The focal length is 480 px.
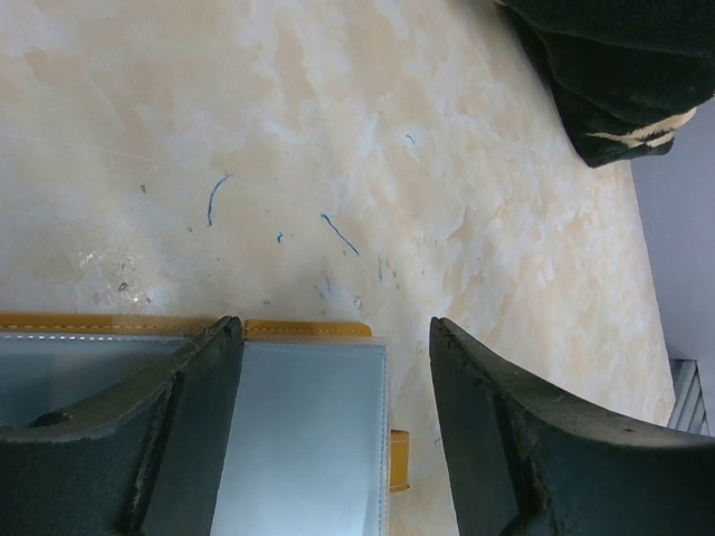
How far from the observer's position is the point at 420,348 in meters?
0.218

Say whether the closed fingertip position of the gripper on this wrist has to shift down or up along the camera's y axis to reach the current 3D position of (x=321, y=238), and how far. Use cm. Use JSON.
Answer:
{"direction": "up", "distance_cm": 3.1}

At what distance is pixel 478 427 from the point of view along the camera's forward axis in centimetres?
10.0

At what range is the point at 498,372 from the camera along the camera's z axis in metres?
0.101

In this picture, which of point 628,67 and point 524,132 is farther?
point 524,132

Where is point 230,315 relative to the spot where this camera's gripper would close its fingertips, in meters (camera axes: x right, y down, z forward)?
(-0.033, -0.004, 0.005)

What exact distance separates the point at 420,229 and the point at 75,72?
0.151 meters

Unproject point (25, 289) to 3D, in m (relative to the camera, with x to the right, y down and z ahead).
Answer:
(-0.082, 0.005, 0.114)

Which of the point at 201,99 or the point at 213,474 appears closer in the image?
the point at 213,474

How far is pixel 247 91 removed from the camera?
16.4 cm

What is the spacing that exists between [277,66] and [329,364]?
0.110 m

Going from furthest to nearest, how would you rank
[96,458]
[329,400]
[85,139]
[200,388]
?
[329,400]
[85,139]
[200,388]
[96,458]

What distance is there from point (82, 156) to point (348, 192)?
99 millimetres

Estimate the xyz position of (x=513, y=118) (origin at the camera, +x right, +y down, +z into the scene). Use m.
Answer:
(0.095, -0.091, 0.299)

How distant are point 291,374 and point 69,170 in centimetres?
9.4

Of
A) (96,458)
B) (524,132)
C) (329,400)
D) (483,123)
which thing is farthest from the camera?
(524,132)

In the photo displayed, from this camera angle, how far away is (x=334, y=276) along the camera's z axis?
7.37 inches

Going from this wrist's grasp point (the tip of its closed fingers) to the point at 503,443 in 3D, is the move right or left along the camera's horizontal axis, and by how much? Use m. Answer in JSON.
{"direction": "right", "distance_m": 0.033}

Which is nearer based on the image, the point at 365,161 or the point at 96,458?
the point at 96,458

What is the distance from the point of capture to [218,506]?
0.145 m

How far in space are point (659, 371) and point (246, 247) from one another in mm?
481

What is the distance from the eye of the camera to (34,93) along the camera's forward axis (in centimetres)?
11.8

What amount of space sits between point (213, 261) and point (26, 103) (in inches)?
2.56

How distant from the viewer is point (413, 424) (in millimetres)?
216

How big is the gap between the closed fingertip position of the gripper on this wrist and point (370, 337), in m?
0.051

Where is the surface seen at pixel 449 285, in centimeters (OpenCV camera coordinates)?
(4.5, 0.9, 24.2)

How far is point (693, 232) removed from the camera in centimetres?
51.1
